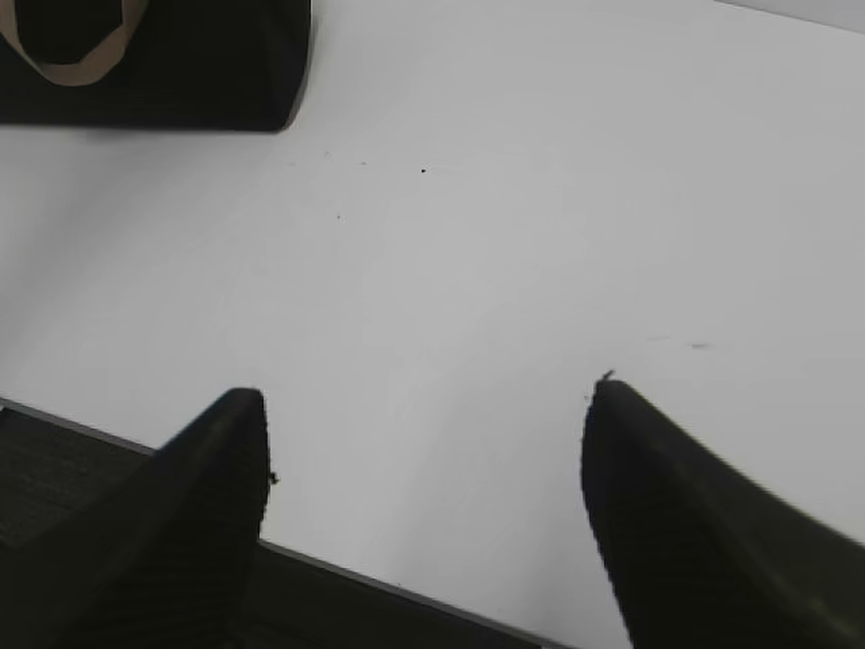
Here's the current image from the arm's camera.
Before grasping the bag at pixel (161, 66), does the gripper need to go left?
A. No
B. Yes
B
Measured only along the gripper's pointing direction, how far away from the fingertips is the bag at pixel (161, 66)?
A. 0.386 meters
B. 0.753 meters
A
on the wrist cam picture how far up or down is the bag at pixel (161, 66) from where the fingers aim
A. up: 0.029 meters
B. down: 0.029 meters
A
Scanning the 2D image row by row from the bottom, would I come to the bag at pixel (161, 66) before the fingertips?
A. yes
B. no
B
